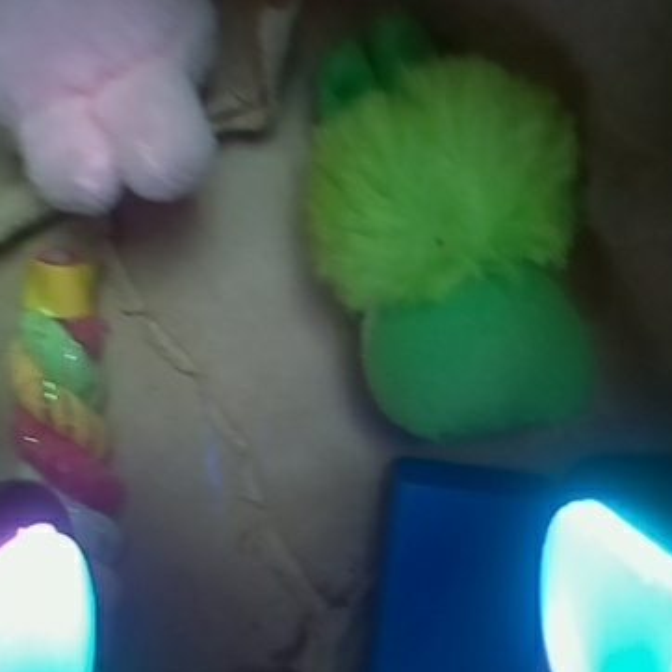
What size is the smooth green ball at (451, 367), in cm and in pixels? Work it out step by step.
True span ≈ 3.9 cm
Edges: (372, 390), (585, 331)
Apparent span = √((585 − 372)² + (390 − 331)²) = 221 px
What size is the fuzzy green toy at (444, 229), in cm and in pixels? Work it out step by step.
True span ≈ 6.7 cm
Edges: (434, 57), (458, 435)
Apparent span = √((458 − 434)² + (435 − 57)²) = 379 px
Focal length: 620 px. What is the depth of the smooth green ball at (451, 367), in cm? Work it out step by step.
Distance from the camera = focal length × true span / apparent span = 620 × 3.9 / 221 = 10.9 cm
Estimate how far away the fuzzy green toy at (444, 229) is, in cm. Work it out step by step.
Distance from the camera = focal length × true span / apparent span = 620 × 6.7 / 379 = 11.0 cm
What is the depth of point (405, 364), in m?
0.106
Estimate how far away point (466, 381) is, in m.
0.103
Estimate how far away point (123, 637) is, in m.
0.131
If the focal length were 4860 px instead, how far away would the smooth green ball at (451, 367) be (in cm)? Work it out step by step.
Distance from the camera = focal length × true span / apparent span = 4860 × 3.9 / 221 = 85.8 cm
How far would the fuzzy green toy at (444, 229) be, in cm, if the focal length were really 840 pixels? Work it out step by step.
Distance from the camera = focal length × true span / apparent span = 840 × 6.7 / 379 = 14.8 cm
